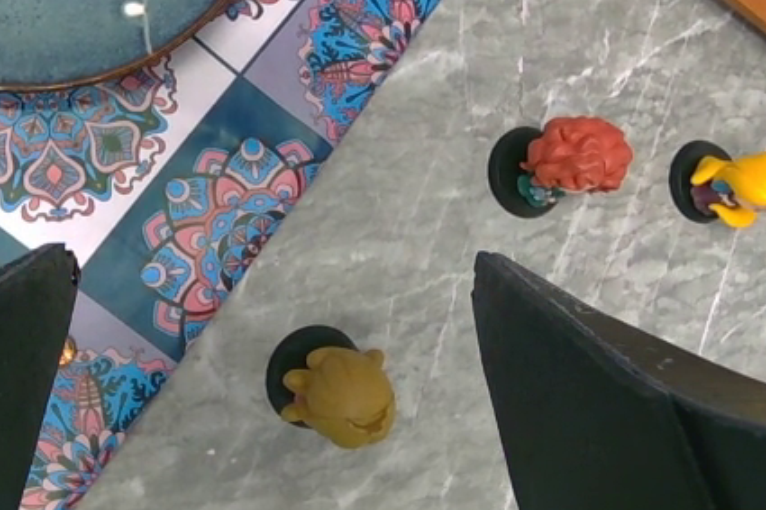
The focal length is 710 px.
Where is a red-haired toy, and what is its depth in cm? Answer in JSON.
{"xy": [568, 157], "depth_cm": 31.6}
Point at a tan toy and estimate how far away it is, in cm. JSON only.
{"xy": [328, 388], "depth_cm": 28.1}
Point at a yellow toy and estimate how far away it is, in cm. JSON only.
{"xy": [721, 186], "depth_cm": 36.8}
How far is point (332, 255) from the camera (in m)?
0.33
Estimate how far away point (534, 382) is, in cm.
10.9
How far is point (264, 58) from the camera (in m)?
0.33
